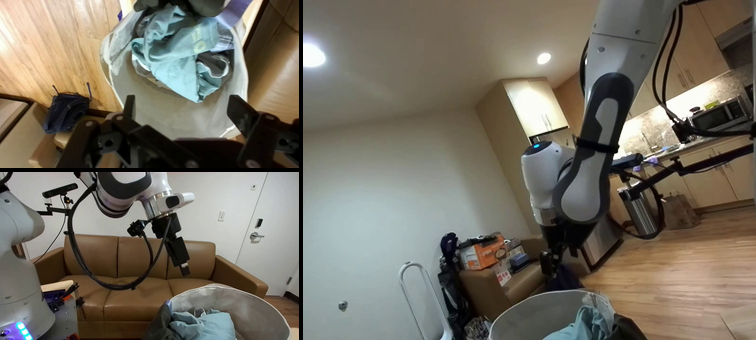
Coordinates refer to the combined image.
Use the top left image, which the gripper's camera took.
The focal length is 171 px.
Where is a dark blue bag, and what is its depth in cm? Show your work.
Pixel: (66, 112)
Endpoints: (51, 104), (86, 112)
Apparent size = sqrt((86 - 51)**2 + (112 - 104)**2) = 36 px
Physical size ~ 40.4 cm
Depth = focal length * physical size / apparent size = 171 * 40.4 / 36 = 191.9 cm
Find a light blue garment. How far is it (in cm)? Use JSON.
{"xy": [173, 67], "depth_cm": 40.0}
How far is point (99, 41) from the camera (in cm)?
136.8
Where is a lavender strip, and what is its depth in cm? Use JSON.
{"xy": [233, 13], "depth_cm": 27.0}
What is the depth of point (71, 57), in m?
1.540
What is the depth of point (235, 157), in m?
0.084
